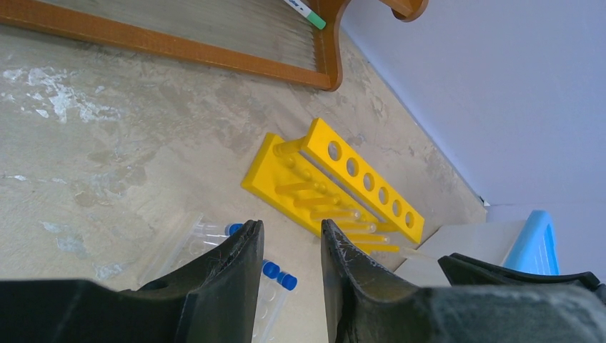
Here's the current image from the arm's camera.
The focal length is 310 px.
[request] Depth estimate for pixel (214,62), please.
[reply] The depth is 31.9 cm.
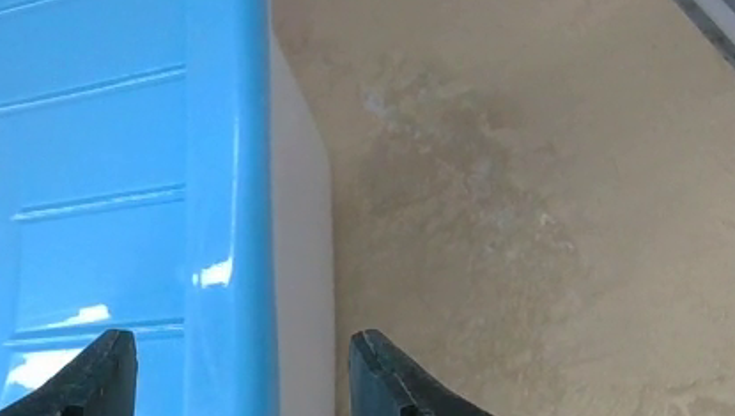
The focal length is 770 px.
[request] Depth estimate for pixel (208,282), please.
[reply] The depth is 21.2 cm.
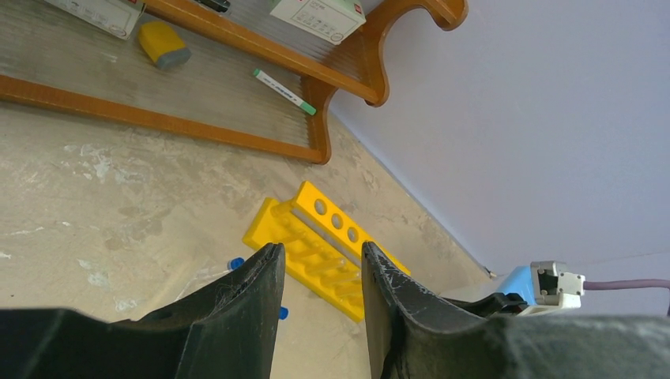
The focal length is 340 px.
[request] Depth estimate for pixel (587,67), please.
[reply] The depth is 50.9 cm.
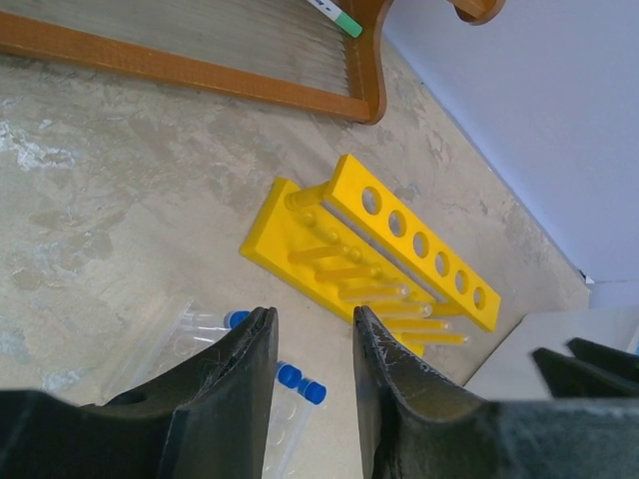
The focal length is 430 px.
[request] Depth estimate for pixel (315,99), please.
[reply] The depth is 39.0 cm.
